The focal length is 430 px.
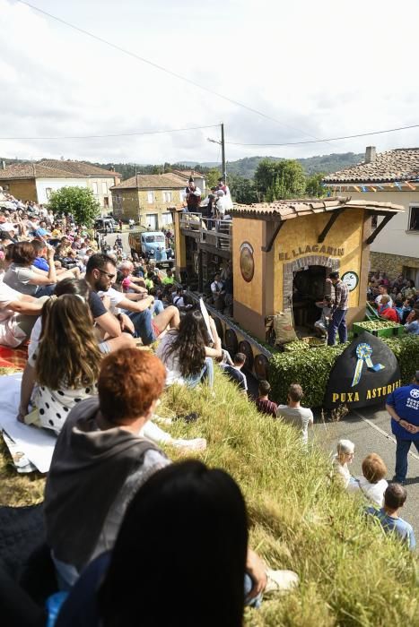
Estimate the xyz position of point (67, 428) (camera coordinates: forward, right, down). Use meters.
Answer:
(2.02, -0.66, 0.54)

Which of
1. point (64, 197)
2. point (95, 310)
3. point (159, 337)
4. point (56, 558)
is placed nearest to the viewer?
point (56, 558)

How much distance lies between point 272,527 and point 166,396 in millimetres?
2200

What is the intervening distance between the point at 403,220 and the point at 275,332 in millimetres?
11161

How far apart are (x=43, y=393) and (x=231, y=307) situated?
1026 centimetres

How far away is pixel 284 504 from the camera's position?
127 inches

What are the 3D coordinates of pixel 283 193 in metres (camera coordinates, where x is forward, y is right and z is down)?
(55.16, 9.49, -15.37)

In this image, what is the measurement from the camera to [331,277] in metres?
9.77

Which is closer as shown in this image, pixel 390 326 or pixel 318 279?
pixel 390 326

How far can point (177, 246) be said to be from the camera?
1914 cm

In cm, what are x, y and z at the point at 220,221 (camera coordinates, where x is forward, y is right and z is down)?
(1376, 34, -292)

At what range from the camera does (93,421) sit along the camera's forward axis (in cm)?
198

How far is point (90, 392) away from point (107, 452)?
1254 mm

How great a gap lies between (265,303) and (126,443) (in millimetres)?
8935

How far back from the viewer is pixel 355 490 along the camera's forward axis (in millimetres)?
4348

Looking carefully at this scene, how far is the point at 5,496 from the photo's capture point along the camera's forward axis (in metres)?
2.94

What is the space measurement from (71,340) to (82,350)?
0.10 m

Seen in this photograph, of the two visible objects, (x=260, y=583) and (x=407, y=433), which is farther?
(x=407, y=433)

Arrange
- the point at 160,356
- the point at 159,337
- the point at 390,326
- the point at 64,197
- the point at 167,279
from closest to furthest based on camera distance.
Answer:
the point at 160,356 → the point at 159,337 → the point at 390,326 → the point at 167,279 → the point at 64,197

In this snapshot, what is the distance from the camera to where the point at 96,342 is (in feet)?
9.45

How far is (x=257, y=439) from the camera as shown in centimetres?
441

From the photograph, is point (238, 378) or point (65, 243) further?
point (65, 243)

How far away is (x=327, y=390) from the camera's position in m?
9.24
